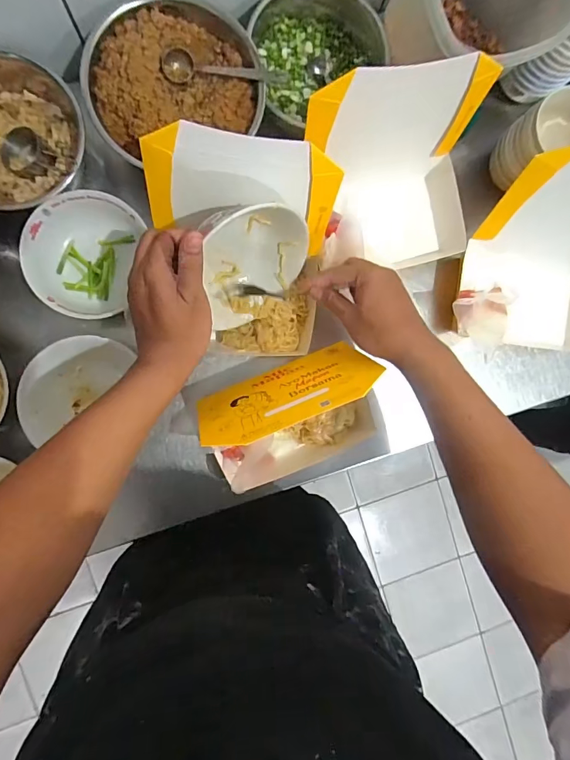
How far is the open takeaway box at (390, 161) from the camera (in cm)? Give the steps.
Edges: (402, 65), (402, 268)
True size ~ 24.0 cm
Size in the image = 268 - 65 = 203 px
Focal length ~ 430 px
Distance = focal length * true size / size in the image = 430 * 24.0 / 203 = 50.8 cm
